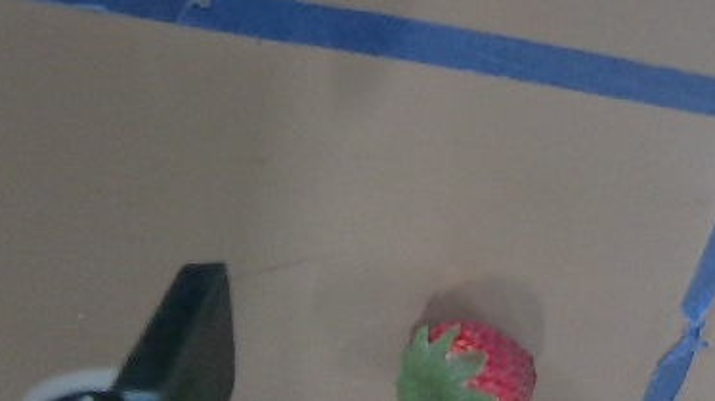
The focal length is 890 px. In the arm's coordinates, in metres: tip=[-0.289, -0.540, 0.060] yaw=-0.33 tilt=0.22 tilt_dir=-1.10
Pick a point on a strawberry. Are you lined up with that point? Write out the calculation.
Strawberry: at (467, 377)
Spot straight below the gripper: (448, 161)
Offset right in the picture ≈ 0.000 m
Offset up in the picture ≈ -0.043 m
Picture right, in the arm's axes = (cos(yaw), sin(yaw)) = (cos(-0.33), sin(-0.33)) = (0.946, -0.324)
Picture up, in the arm's axes = (-sin(yaw), cos(yaw)) = (0.324, 0.946)
Move = offset right × picture right + offset up × picture up = 0.000 × (0.946, -0.324) + (-0.043) × (0.324, 0.946) = (-0.014, -0.041) m
Target = tip + move = (-0.289, -0.540) + (-0.014, -0.041) = (-0.303, -0.581) m
Distance to move = √((-0.014)² + (-0.041)²) = 0.043 m
Lined up (within 0.02 m)? 0.043 ≥ 0.02, so no
